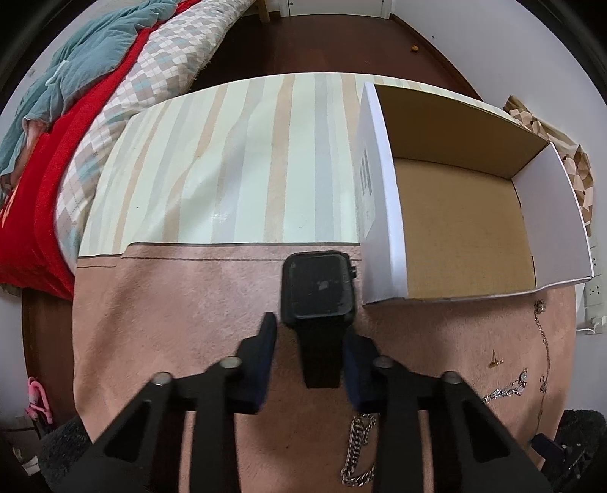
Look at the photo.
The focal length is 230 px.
<question>Of the black watch at 318,285 and point 218,91, which lies nearer to the camera? Return JSON.</question>
<answer>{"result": "black watch at 318,285"}</answer>
<question>Of point 461,193 and point 212,127, which lies nearer to the camera? Return JSON.</question>
<answer>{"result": "point 461,193"}</answer>
<question>Of point 496,260 and point 355,346, which lies nearer to the camera? Return JSON.</question>
<answer>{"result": "point 355,346"}</answer>
<question>Of point 282,171 and point 370,100, which lies nearer to the camera? Return JSON.</question>
<answer>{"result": "point 370,100"}</answer>
<question>Give the 3D distance separating point 496,260 and the black watch at 318,285. Measure in centimetres. Return JSON.</question>
<answer>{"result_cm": 15.5}</answer>
